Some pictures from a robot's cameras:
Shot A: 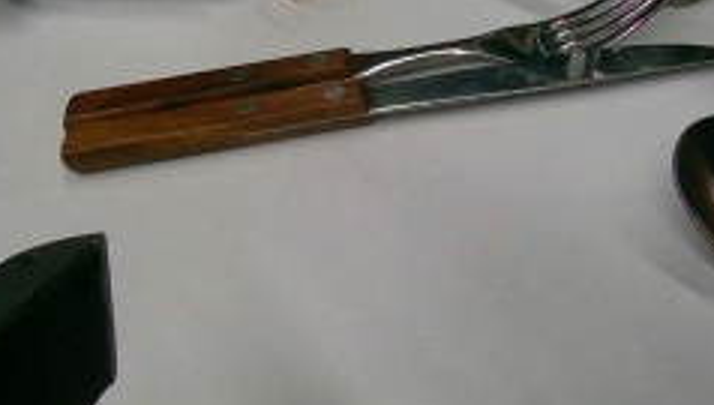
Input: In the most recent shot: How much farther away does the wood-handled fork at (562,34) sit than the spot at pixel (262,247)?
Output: 27 mm.
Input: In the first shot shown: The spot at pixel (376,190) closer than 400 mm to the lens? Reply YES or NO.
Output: YES.
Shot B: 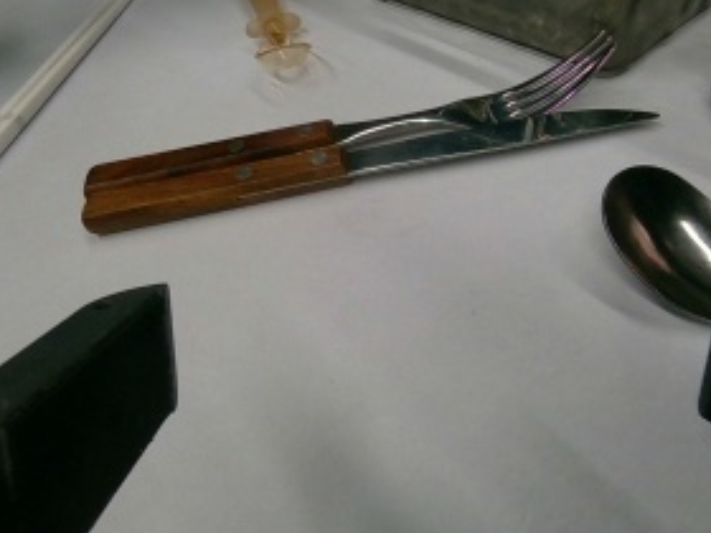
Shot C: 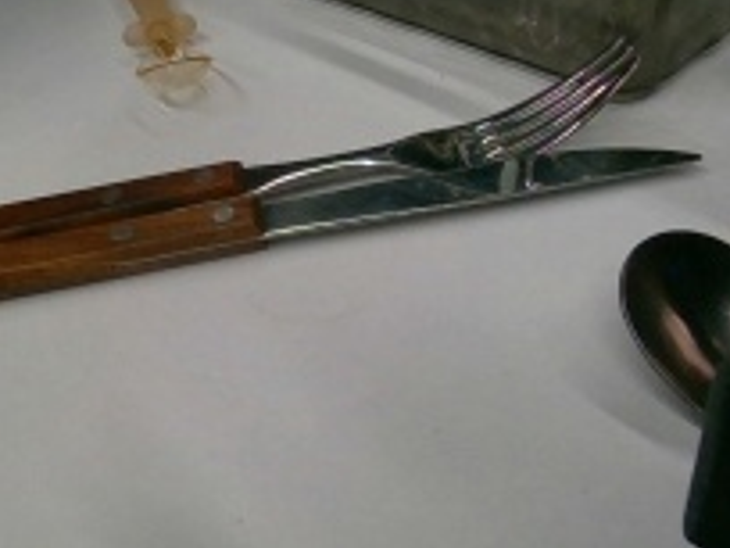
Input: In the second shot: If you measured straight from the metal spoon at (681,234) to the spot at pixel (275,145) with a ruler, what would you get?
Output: 136 mm.
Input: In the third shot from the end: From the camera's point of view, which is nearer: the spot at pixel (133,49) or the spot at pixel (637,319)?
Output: The spot at pixel (637,319).
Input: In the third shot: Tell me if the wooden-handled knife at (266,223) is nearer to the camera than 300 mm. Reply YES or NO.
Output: YES.
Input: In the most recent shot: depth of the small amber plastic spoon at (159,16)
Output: 297 mm.
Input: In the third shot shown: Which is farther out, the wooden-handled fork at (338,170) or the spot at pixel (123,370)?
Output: The wooden-handled fork at (338,170).
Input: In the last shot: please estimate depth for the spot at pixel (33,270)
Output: 195 mm.
